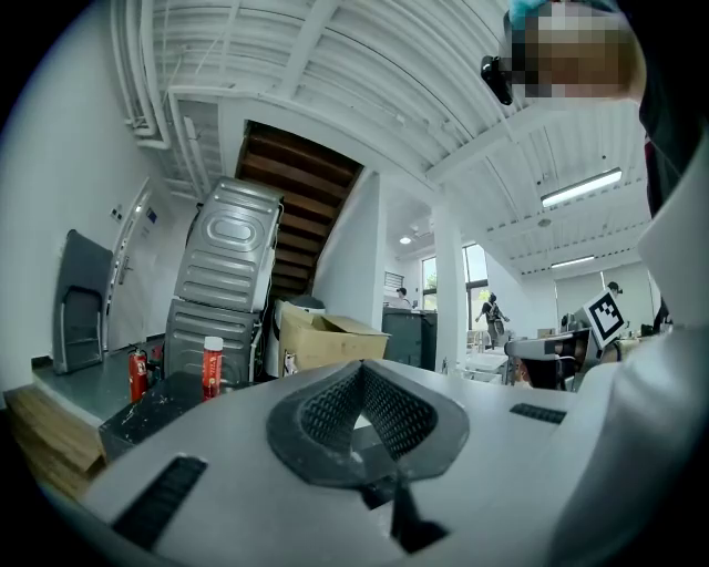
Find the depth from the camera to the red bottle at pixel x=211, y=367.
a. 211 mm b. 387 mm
b
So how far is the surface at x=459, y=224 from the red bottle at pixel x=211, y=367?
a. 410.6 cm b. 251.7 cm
b
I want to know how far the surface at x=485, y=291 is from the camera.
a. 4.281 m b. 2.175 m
a
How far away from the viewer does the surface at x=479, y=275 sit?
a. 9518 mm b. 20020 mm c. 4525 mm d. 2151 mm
c
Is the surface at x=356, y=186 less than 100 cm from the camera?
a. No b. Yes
a
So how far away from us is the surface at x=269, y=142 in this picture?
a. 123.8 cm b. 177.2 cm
a
